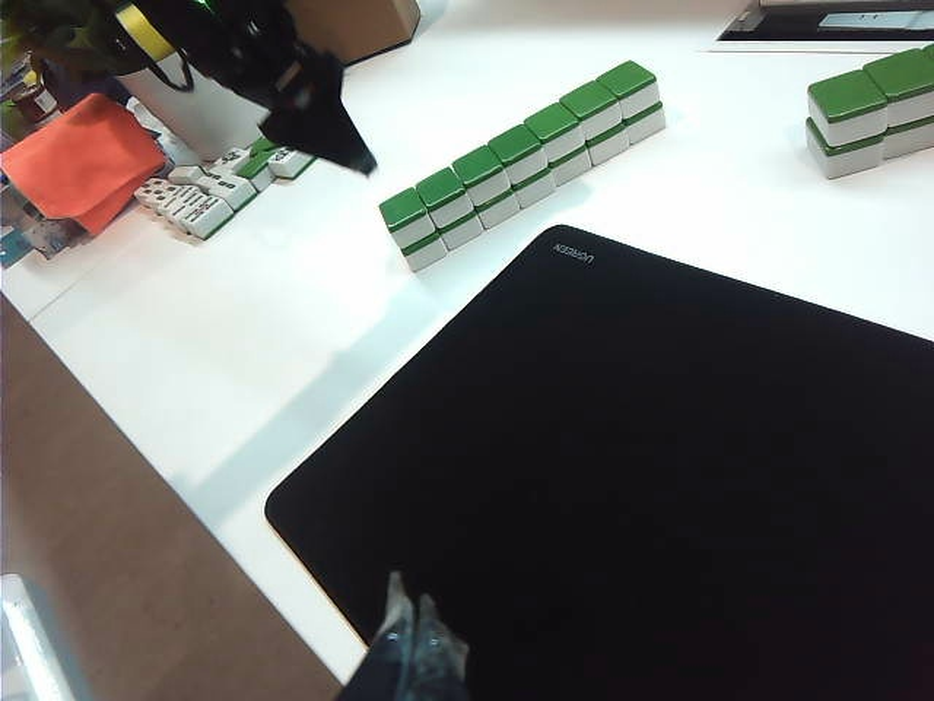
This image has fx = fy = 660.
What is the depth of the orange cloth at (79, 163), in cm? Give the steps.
True size: about 16.1 cm
Edges: (35, 208), (130, 113)
Size in pixels = sqrt((130 - 35)^2 + (208 - 113)^2) = 134 px
Distance = focal length * true size / size in pixels = 660 * 16.1 / 134 = 79.3 cm
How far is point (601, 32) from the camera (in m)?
0.680
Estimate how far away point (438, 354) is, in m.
0.448
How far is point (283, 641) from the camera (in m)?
1.222
